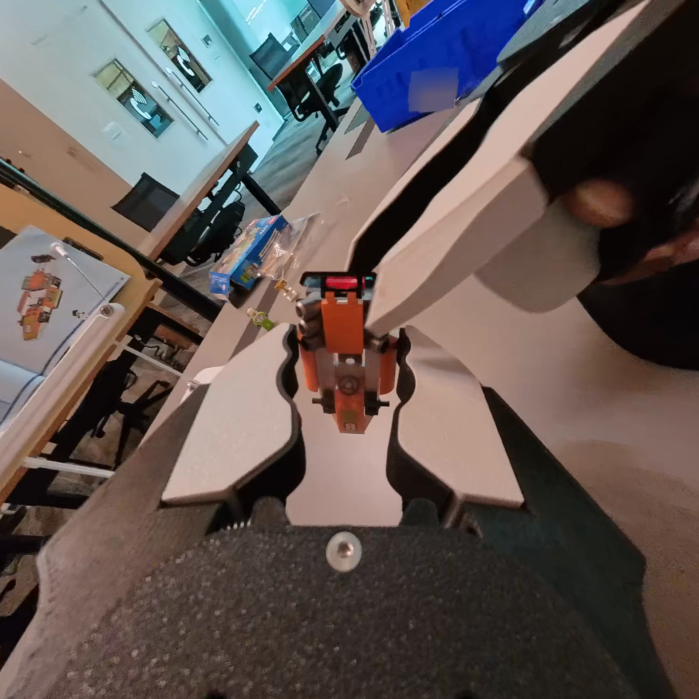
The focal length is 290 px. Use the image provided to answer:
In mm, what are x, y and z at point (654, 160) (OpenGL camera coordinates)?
(72, 44, -69)

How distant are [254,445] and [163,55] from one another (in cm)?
634.1

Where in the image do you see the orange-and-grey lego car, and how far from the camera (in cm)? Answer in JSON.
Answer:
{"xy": [346, 351], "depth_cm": 12.0}

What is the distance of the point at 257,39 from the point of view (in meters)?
4.747

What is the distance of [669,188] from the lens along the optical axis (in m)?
0.072

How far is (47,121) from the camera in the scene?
3304mm

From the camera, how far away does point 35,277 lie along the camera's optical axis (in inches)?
12.15

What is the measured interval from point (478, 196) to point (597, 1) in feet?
0.206

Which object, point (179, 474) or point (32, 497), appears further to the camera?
point (32, 497)

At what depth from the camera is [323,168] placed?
0.742 m

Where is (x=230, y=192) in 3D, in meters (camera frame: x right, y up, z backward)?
(-0.749, 0.990, -1.843)

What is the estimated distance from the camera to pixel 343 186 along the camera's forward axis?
0.589 meters

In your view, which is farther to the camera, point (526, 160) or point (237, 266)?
point (237, 266)

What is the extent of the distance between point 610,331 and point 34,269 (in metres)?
0.517

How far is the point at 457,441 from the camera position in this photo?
74mm

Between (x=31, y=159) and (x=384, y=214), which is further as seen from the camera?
(x=31, y=159)

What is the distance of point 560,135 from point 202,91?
6379 millimetres

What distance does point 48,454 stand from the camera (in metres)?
1.278
